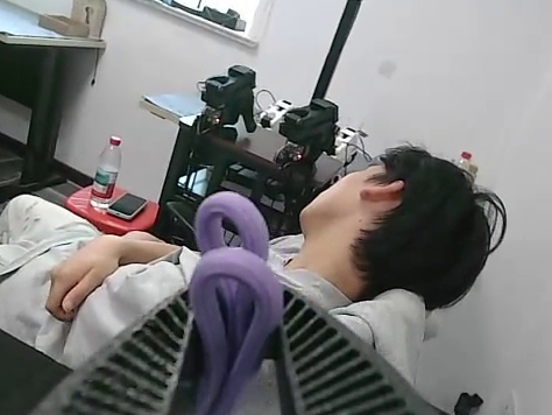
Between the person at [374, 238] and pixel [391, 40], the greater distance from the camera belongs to pixel [391, 40].
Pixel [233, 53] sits 2.236 meters from the camera.
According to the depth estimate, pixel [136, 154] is 2.502 meters from the camera.
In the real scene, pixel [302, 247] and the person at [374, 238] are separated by 0.116 meters, point to point.
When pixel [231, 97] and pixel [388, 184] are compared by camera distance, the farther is pixel [231, 97].
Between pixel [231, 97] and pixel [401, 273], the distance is 0.714 meters.
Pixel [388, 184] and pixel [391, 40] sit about 1.452 meters from each other.
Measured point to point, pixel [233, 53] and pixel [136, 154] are 0.681 meters apart.
